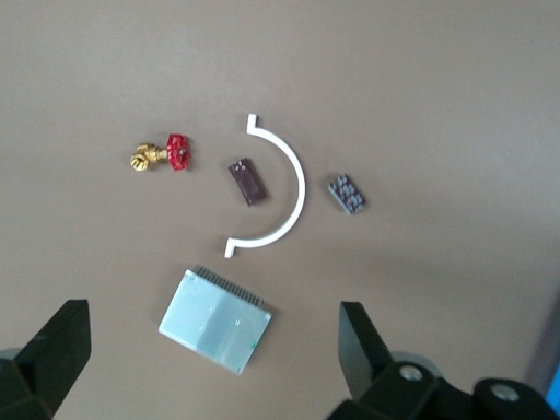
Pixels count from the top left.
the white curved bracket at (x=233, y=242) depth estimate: 58.1 cm
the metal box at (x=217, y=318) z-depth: 57.6 cm
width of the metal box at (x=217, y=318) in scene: 12.9 cm
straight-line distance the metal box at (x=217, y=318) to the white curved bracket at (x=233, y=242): 10.6 cm
